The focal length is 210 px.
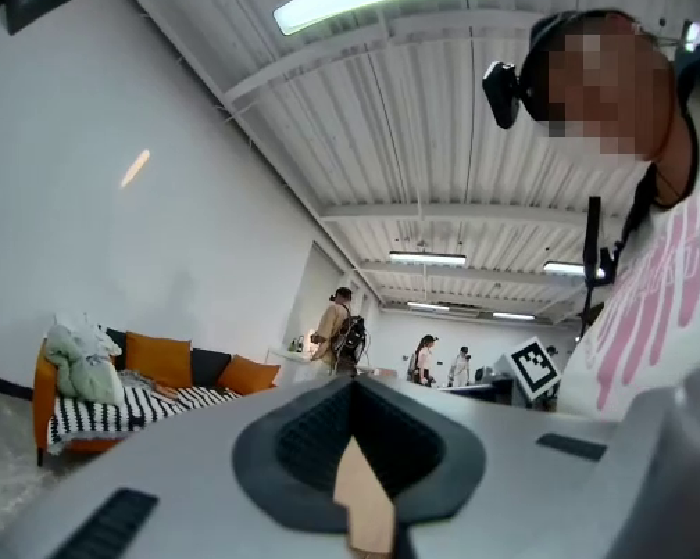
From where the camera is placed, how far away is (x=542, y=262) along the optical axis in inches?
102.61

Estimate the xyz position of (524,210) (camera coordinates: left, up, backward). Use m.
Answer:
(-1.853, 0.731, -1.803)

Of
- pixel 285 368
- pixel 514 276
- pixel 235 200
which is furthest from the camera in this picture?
pixel 514 276

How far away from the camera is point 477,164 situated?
1.596 m

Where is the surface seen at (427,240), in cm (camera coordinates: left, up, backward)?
(-113.0, 56.9, -295.2)

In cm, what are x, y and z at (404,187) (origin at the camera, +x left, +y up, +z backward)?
(-59.3, 99.0, -212.2)

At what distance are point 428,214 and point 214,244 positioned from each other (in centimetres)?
212.6

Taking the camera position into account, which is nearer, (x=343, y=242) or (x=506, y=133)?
(x=506, y=133)

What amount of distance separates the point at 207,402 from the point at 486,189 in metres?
2.955

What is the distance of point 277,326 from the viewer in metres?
2.401

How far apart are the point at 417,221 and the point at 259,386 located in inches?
99.64

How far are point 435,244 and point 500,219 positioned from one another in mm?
1165

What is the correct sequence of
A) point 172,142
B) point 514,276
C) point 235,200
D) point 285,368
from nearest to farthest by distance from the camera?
point 172,142 < point 235,200 < point 285,368 < point 514,276

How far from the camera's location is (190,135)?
3.972 ft

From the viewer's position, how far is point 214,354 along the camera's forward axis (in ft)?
5.250

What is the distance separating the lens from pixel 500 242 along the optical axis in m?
2.506

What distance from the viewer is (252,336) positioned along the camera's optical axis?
2.048 meters

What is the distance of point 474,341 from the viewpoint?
172.32 inches

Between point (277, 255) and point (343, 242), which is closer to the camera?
point (277, 255)

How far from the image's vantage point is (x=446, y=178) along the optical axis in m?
1.849

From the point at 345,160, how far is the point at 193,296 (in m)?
1.871

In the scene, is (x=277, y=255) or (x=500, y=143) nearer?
(x=500, y=143)

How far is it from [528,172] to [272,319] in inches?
119.63
